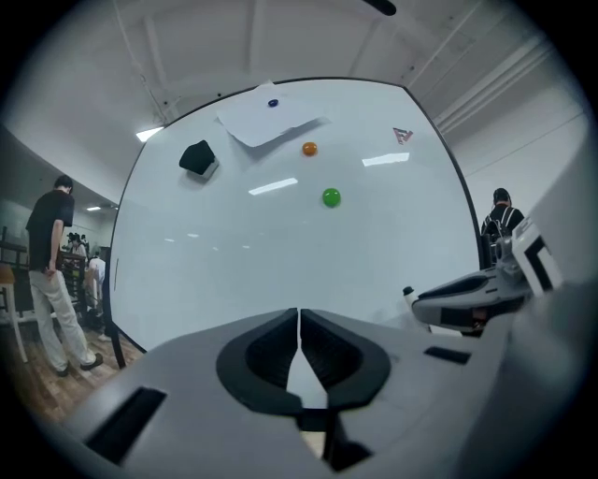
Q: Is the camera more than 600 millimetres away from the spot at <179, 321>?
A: No
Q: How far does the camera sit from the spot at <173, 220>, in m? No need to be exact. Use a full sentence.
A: In camera coordinates, the spot at <173, 220> has a depth of 0.28 metres.
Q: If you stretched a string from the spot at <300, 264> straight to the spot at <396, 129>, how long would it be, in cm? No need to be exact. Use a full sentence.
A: The spot at <300, 264> and the spot at <396, 129> are 39 centimetres apart.
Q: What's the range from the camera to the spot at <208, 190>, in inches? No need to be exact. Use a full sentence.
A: The z-distance from the camera to the spot at <208, 190> is 11 inches.
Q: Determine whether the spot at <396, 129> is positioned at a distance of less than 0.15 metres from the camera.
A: No
